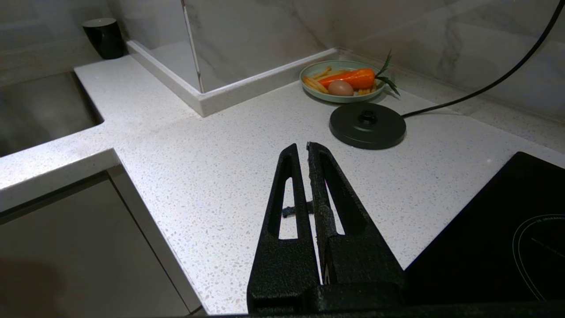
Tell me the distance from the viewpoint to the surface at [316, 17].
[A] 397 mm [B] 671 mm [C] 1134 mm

B

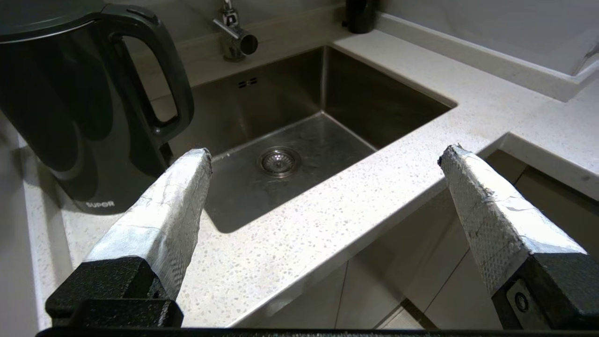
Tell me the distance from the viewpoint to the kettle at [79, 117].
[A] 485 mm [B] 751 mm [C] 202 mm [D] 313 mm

D

